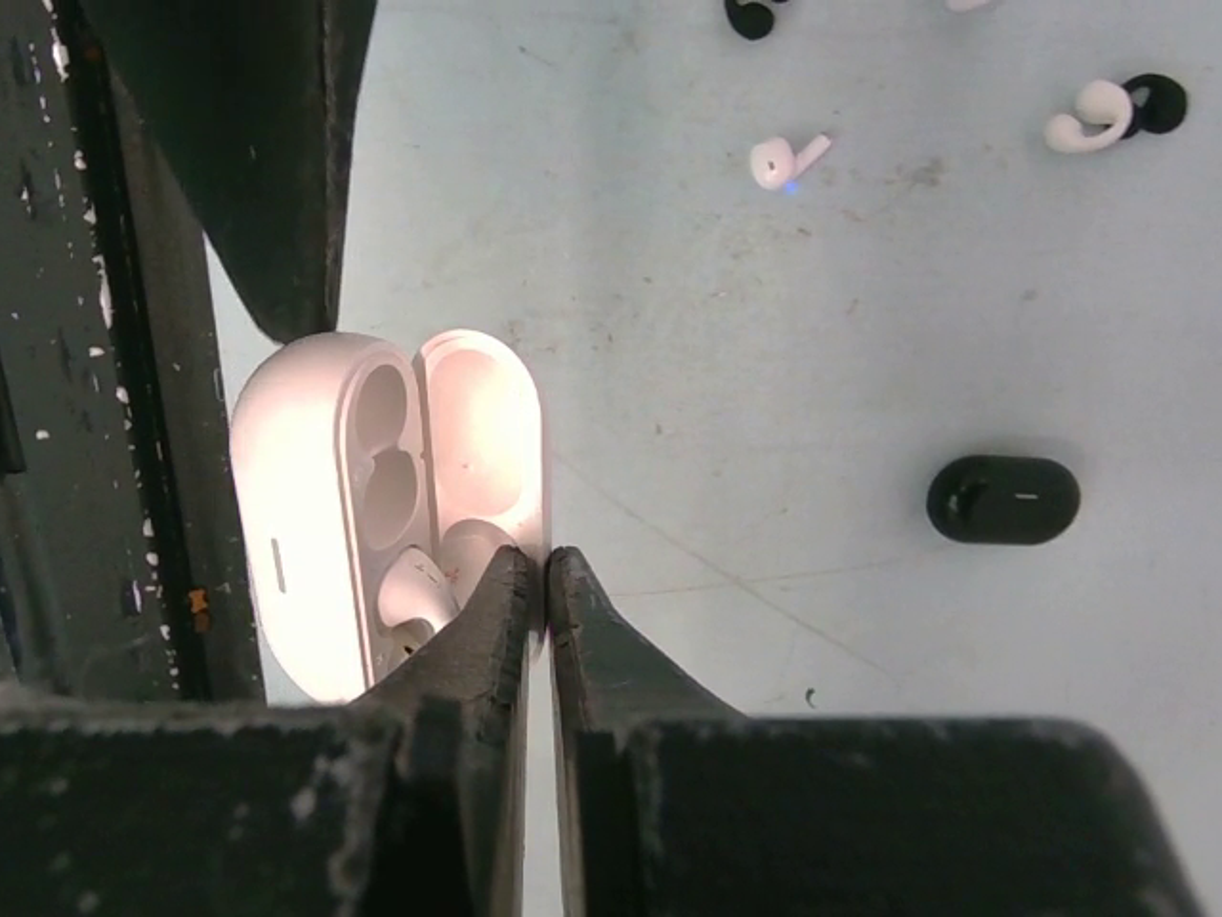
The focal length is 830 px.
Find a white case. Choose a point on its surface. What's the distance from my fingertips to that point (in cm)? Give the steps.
Where the fingertips would meet: at (537, 558), depth ≈ 14.9 cm
White case: at (298, 459), depth ≈ 11.6 cm
Forward = object depth - fingertip depth = 11.6 - 14.9 = -3.3 cm
Right of the fingertips ≈ -3.4 cm
Down from the fingertips ≈ -1.8 cm
Total distance = √(forward² + right² + down²) = √((-3.3)² + (-3.4)² + (-1.8)²) = 5.1 cm
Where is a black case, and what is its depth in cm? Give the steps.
Pixel: (1003, 499)
Edges: (927, 500), (1079, 500)
Size in pixels = 1079 - 927 = 152 px
True size ≈ 6.4 cm
Distance from the camera = focal length · true size / size in pixels = 830 · 6.4 / 152 = 34.9 cm
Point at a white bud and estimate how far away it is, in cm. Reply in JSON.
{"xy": [785, 159], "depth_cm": 29.1}
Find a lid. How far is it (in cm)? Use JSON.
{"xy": [484, 430], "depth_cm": 13.2}
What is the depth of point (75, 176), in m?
0.270
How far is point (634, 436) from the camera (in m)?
0.334
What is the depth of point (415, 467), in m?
0.133
